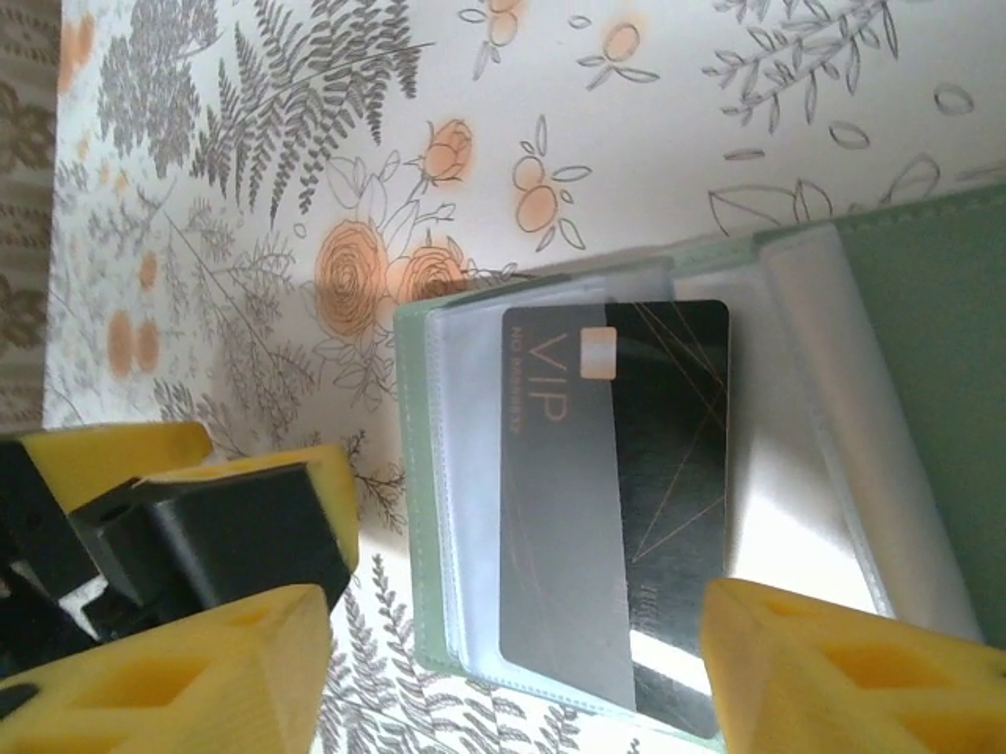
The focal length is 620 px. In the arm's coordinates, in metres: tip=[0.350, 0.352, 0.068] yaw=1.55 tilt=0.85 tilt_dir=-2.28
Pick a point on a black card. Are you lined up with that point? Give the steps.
Black card: pixel (676, 472)
Going straight down, the gripper lands at: (651, 556)
Offset right in the picture ≈ 0.007 m
Offset up in the picture ≈ 0.018 m
Picture right, in the arm's axes = (cos(yaw), sin(yaw)) = (cos(1.55), sin(1.55)) = (0.021, 1.000)
Picture up, in the arm's axes = (-sin(yaw), cos(yaw)) = (-1.000, 0.021)
Move = offset right × picture right + offset up × picture up = 0.007 × (0.021, 1.000) + 0.018 × (-1.000, 0.021) = (-0.018, 0.007) m
Goal = tip + move = (0.350, 0.352) + (-0.018, 0.007) = (0.332, 0.359) m
Length of the move = √((-0.018)² + 0.007²) = 0.019 m
Lined up (within 0.02 m)? 0.019 < 0.02, so yes
